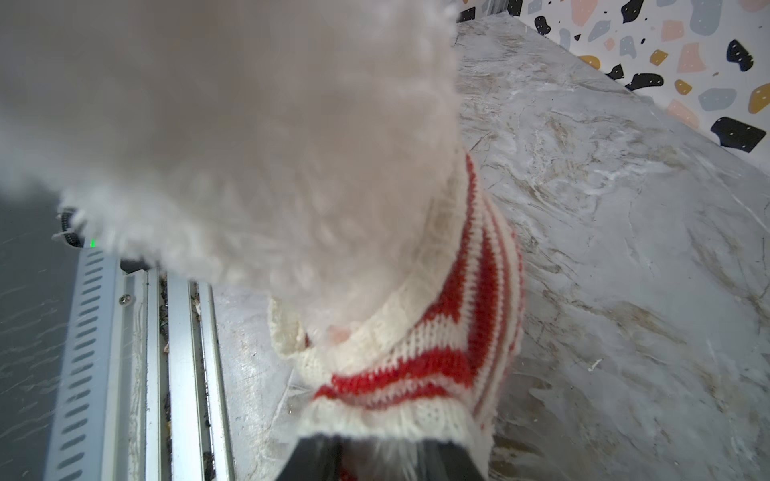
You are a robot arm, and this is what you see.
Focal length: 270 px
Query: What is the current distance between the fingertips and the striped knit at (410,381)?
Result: Something like 3.3 cm.
